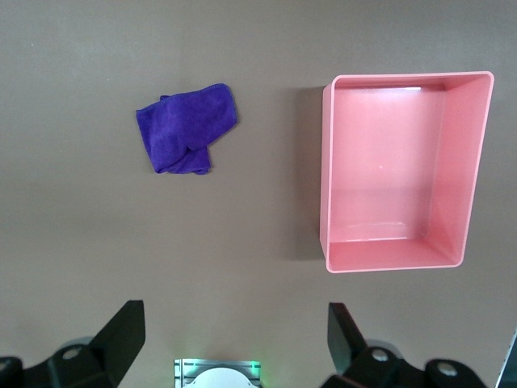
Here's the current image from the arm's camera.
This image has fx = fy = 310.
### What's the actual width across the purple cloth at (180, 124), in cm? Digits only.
16.8

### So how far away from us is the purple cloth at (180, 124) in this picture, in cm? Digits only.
52.2

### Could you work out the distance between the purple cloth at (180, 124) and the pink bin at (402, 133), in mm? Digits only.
396

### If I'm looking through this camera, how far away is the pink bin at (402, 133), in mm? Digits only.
569

